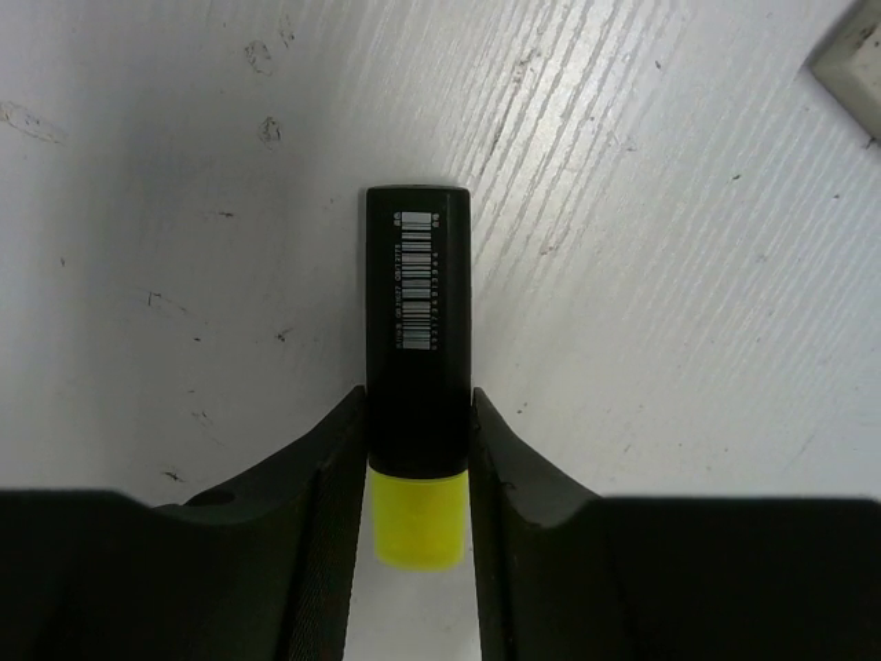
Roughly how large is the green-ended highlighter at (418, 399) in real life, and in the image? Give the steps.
Actual size ≈ 9.7 cm
Opposite edges: (418, 186), (418, 569)
Size in pixels = 569 − 186 = 383 px
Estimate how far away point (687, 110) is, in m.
0.13
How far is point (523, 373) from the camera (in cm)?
15.0
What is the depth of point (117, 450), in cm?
15.0
